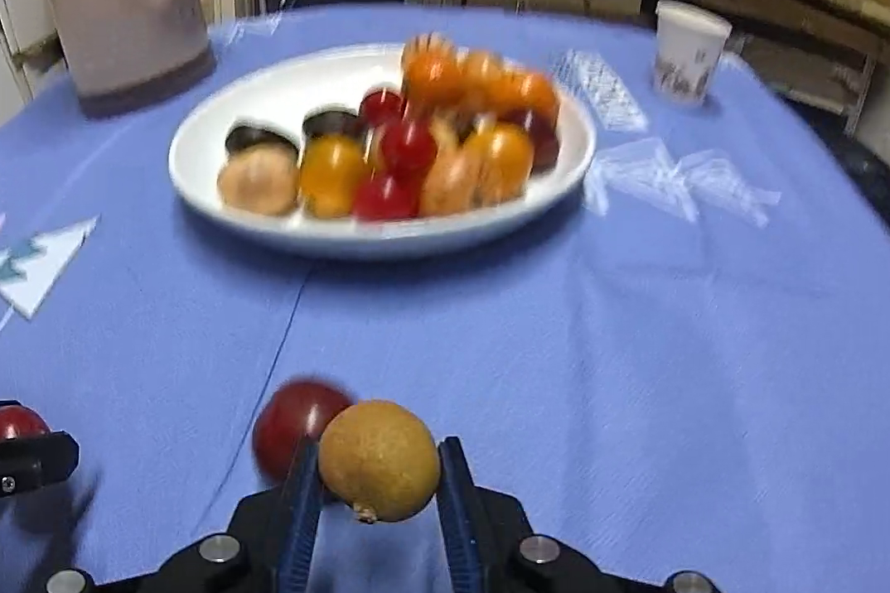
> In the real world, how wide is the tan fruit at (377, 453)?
Roughly 28 mm.
